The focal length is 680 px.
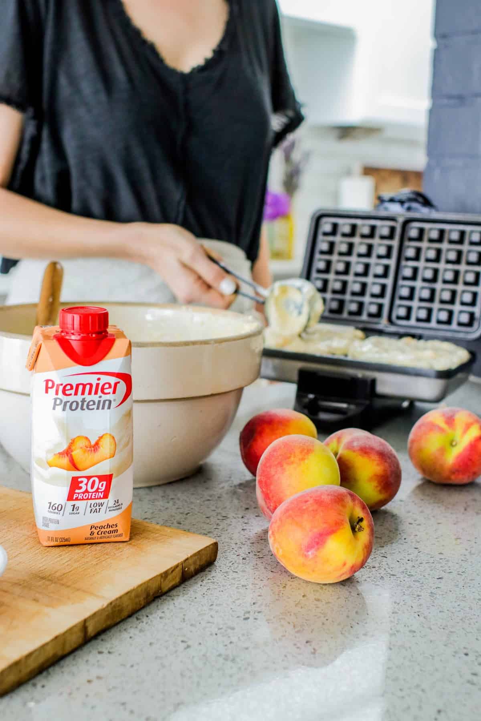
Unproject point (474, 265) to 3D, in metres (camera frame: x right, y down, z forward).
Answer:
(0.47, -0.19, 1.38)

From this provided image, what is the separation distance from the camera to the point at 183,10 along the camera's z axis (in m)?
1.33

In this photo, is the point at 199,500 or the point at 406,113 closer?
the point at 199,500

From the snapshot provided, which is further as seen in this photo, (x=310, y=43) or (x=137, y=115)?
(x=310, y=43)

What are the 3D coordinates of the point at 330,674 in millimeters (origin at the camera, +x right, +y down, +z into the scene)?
(60, 208, 451)

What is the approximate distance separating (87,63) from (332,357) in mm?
689

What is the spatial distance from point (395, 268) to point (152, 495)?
88cm

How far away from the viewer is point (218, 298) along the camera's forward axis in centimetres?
118

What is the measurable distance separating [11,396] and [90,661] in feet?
1.05

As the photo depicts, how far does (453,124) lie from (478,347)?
55 centimetres

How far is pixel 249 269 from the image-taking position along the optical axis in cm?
157

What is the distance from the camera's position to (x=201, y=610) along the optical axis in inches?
20.9

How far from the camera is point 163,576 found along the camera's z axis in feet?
1.79

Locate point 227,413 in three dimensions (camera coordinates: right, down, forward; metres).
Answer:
(-0.01, 0.06, 0.77)

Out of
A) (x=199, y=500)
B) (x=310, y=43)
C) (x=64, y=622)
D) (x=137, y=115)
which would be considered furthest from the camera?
(x=310, y=43)

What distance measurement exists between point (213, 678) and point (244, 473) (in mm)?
406

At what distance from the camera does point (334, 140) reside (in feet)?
12.5

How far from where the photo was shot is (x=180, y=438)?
0.74 m

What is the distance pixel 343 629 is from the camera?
1.66 feet

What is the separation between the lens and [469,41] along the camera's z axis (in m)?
1.58

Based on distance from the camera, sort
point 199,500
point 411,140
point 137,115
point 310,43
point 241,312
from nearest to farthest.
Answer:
point 199,500
point 137,115
point 241,312
point 310,43
point 411,140

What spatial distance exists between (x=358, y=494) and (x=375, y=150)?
365 centimetres

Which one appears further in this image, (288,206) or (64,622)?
(288,206)
